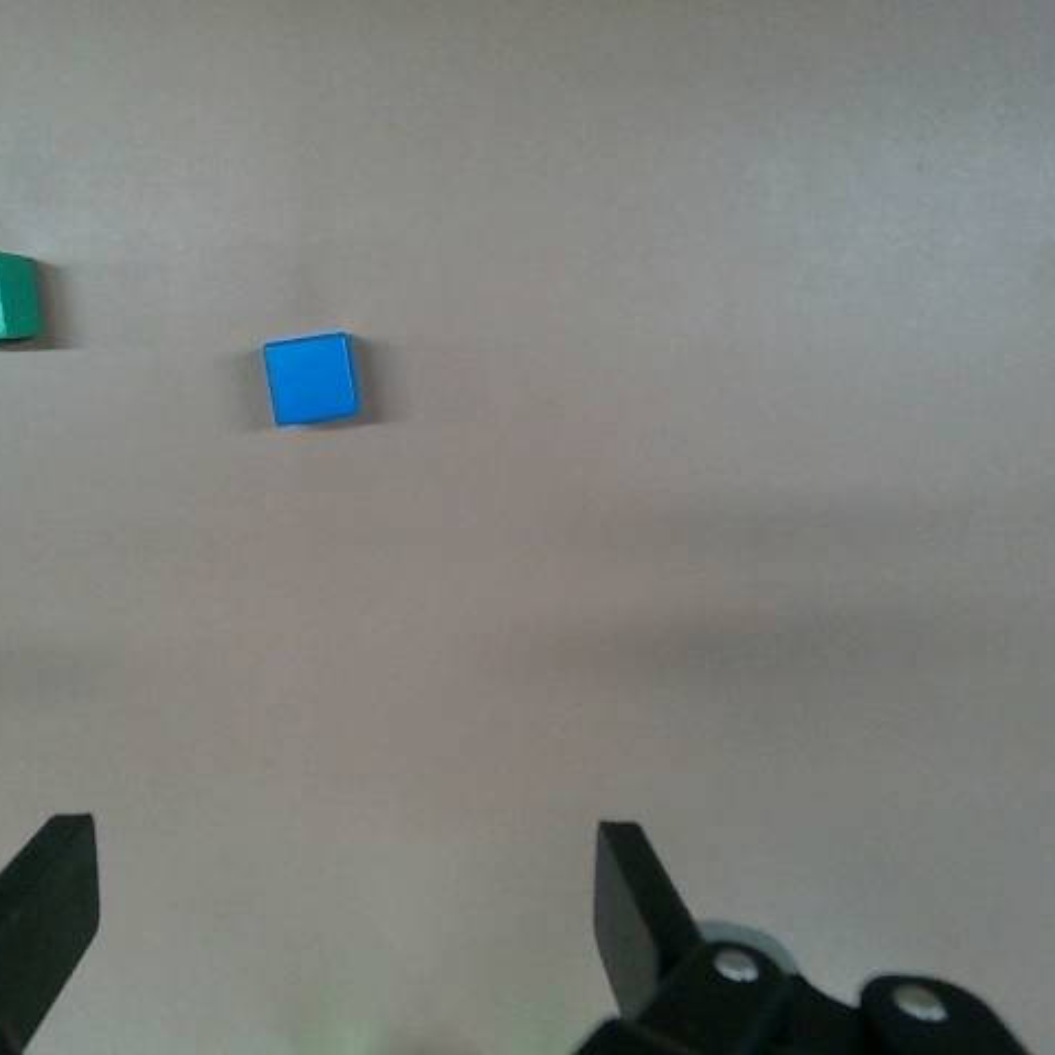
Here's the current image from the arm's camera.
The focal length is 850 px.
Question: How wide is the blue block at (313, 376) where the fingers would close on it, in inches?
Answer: My estimate is 2 in.

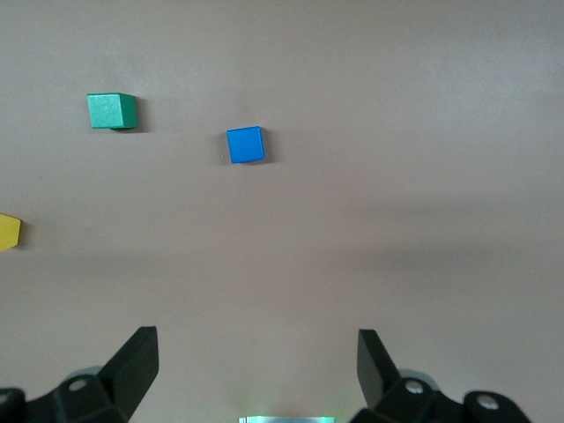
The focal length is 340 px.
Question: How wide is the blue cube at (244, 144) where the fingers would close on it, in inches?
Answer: My estimate is 2 in.

